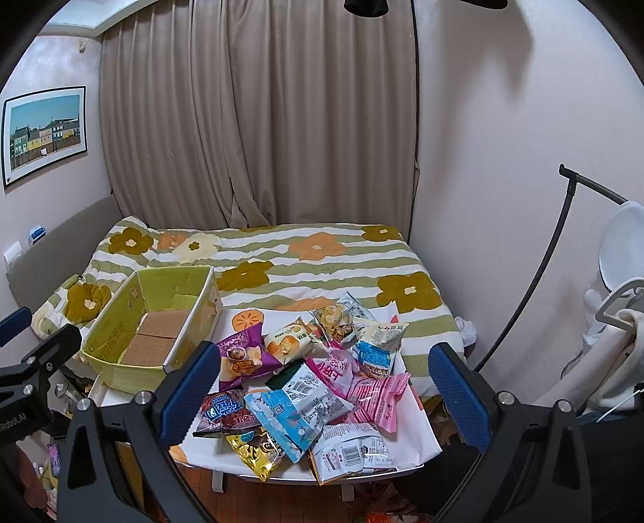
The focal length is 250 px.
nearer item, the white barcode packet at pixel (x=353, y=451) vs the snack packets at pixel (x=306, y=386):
The white barcode packet.
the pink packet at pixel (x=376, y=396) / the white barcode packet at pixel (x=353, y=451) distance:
0.10 m.
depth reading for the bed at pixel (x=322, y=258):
1.15 m.
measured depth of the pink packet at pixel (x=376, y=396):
0.33 m.
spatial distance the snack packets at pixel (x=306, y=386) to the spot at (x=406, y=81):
1.57 m.
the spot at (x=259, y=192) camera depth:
1.43 m.
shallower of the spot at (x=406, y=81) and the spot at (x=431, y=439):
The spot at (x=431, y=439).
